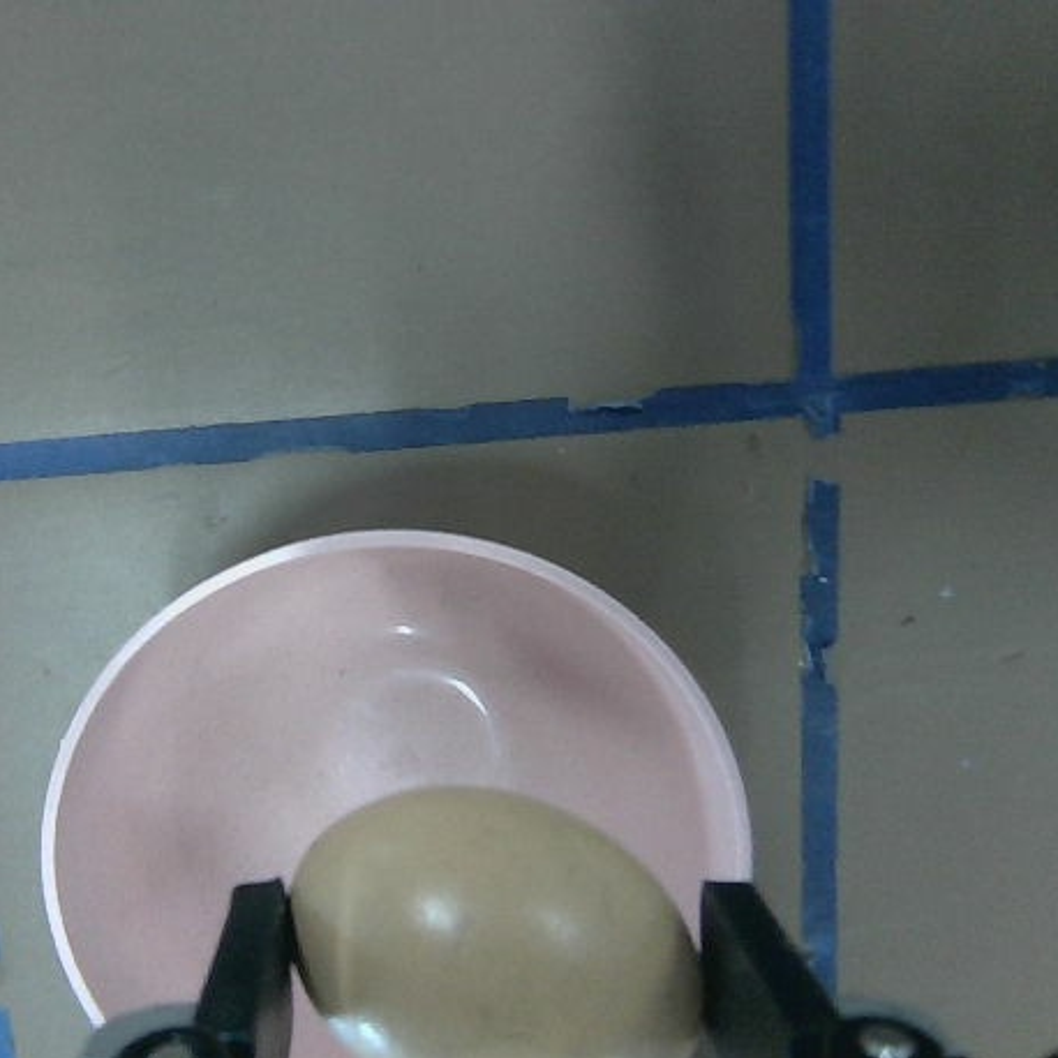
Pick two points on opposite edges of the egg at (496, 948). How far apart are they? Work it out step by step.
Real size: about 5.5 cm
Opposite edges: (299, 948), (694, 948)
Size in the image = 694 - 299 = 395 px
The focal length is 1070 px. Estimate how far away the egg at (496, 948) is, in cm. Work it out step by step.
Distance from the camera = focal length * real size / size in the image = 1070 * 5.5 / 395 = 14.9 cm
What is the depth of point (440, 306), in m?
0.270
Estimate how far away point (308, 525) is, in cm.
28.1
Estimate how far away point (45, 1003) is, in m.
0.308
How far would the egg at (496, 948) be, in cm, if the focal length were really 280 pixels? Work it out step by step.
Distance from the camera = focal length * real size / size in the image = 280 * 5.5 / 395 = 3.9 cm
